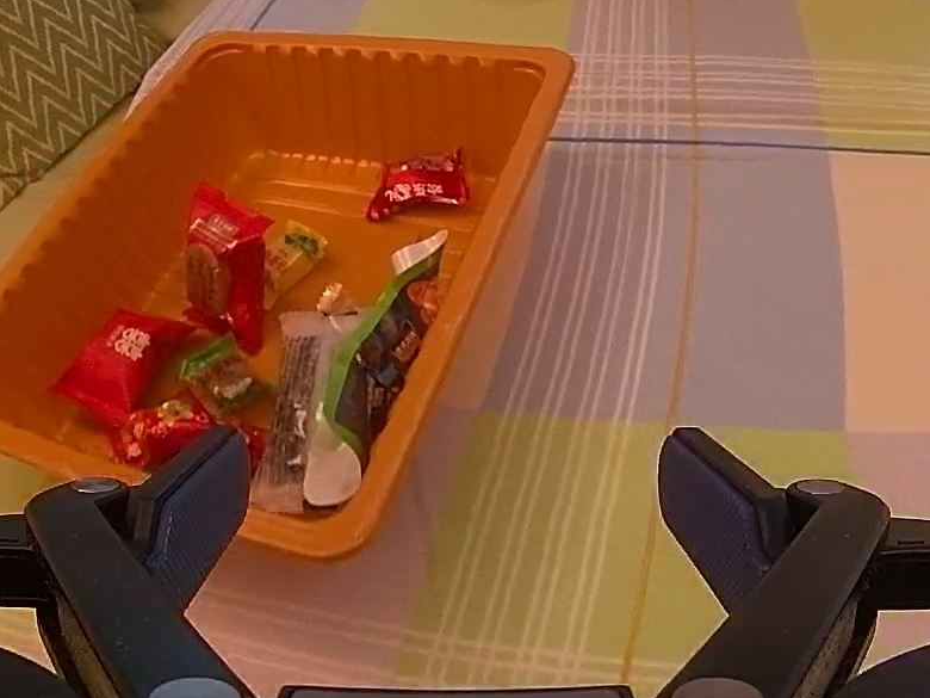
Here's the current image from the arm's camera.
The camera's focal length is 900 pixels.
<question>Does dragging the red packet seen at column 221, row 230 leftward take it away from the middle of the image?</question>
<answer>yes</answer>
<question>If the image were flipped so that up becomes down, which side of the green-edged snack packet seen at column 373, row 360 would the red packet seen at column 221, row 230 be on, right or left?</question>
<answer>left</answer>
